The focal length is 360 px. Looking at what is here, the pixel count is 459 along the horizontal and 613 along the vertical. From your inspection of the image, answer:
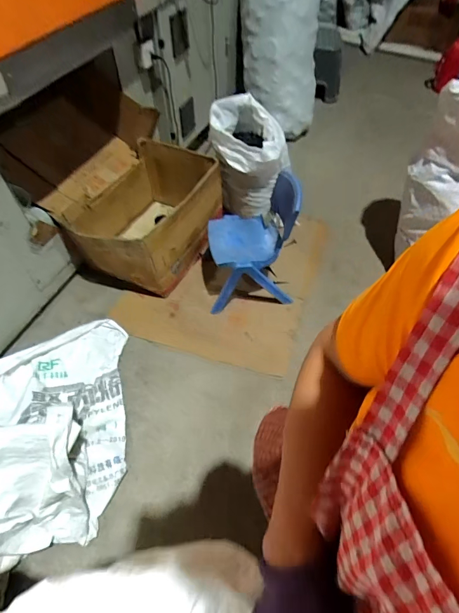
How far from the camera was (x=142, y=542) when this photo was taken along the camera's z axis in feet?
3.387

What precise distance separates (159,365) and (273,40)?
1612mm

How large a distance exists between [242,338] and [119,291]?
1.926 ft

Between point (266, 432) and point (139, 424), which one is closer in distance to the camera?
point (266, 432)

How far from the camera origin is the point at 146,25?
1513mm

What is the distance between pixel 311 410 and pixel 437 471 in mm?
147

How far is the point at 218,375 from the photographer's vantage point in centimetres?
133.1

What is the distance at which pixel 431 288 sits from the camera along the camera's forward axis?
19.2 cm

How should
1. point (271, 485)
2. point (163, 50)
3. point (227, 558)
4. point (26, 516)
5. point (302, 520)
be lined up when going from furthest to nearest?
point (163, 50), point (26, 516), point (271, 485), point (227, 558), point (302, 520)

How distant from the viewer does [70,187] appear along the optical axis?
1.517 m

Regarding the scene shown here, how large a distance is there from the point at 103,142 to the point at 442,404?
6.873 ft

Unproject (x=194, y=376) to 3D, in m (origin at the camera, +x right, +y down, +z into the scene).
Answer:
(-0.127, 0.263, 1.329)

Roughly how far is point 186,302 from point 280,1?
1399 millimetres

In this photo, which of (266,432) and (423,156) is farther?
(423,156)

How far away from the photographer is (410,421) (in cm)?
18.8

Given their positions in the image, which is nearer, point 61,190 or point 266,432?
point 266,432

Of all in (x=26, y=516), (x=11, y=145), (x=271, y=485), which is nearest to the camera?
(x=271, y=485)

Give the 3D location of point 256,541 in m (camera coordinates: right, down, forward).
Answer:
(0.082, 0.728, 1.056)

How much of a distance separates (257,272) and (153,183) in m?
0.773

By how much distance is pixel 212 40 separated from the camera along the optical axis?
80.44 inches

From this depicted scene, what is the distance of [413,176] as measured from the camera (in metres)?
1.404

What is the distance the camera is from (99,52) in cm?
139.8

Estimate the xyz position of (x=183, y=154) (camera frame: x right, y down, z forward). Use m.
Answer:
(-0.193, -0.641, 1.631)
